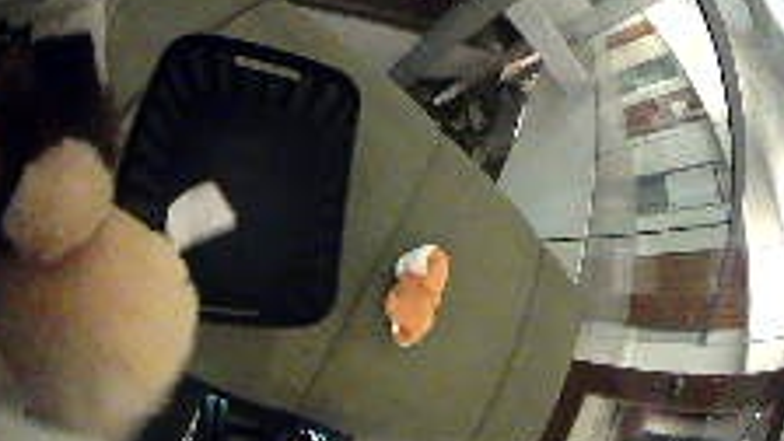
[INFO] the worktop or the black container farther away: the worktop
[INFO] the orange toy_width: 4.1 inches
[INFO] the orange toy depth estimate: 19.0 inches
